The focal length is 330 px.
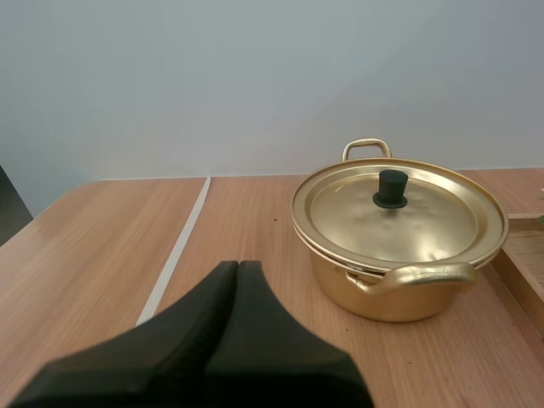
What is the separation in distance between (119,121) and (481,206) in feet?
1.51

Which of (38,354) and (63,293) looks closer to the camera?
(38,354)

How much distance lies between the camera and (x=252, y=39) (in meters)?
0.40

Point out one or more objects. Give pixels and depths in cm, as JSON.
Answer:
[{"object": "black knob", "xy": [390, 187], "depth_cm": 26.4}]

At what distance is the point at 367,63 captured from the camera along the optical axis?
1.349ft

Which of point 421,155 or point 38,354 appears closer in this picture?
point 38,354

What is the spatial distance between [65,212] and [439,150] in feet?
1.73

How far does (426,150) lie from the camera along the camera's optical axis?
470mm

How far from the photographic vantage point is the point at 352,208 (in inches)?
10.94

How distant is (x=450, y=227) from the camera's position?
25.1 cm

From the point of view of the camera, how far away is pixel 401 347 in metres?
0.25

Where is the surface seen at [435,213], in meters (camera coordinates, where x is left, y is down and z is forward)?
(-0.127, 0.009, 0.265)

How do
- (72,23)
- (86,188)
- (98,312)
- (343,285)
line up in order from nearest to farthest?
1. (343,285)
2. (98,312)
3. (72,23)
4. (86,188)

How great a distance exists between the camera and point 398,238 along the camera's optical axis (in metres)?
0.24

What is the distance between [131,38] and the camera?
0.41 meters

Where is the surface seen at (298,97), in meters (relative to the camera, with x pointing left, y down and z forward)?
(-0.028, -0.141, 0.440)

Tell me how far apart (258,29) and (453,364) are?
1.289ft

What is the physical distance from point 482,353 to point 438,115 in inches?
12.27
